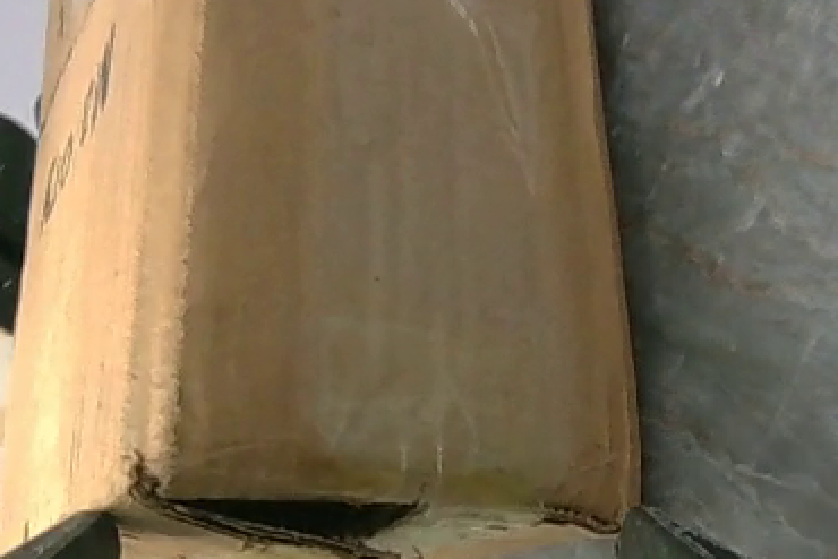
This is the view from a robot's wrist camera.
Query: Sideways, where's the box @ (322, 354) compared to the fingertips?
Result: left by 0.007 meters
Query: 0.03 meters forward along the gripper axis — would that still leave it short of the box @ (322, 354)?
[a] No
[b] Yes
Result: a
